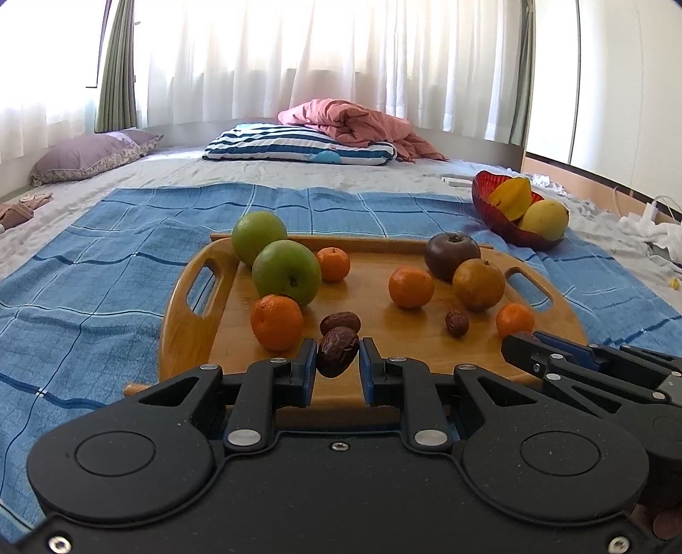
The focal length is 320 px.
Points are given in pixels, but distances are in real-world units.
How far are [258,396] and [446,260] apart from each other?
296mm

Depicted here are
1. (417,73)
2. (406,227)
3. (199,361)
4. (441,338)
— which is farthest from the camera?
(417,73)

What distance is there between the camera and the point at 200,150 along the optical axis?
4.280 feet

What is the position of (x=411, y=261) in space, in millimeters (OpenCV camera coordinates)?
(89, -9, 387)

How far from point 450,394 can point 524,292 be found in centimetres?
29.8

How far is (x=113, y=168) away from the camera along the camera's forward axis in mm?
1019

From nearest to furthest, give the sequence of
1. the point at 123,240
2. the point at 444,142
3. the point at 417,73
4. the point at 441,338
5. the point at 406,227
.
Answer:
the point at 441,338 < the point at 123,240 < the point at 406,227 < the point at 417,73 < the point at 444,142

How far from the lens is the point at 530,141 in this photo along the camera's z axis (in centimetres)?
147.2

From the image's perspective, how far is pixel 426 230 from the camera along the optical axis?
1.679ft

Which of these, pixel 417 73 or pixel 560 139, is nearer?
pixel 560 139

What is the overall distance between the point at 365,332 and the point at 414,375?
0.171 metres

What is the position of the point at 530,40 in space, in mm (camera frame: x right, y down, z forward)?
(1163, -1391, 1293)

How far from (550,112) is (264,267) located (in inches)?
68.92

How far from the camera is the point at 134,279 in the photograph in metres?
0.290

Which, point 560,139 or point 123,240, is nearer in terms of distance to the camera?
point 123,240

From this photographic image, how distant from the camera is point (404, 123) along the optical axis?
1367 mm

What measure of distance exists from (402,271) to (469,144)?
5.696 ft

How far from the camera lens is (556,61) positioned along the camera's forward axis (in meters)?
1.103

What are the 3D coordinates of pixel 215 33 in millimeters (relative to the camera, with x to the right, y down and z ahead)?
(-645, -1219, 1225)

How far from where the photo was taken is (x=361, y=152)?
108.0cm

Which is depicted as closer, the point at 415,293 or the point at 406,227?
the point at 415,293

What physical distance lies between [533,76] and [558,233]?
1525 millimetres

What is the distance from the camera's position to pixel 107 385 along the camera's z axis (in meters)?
0.174
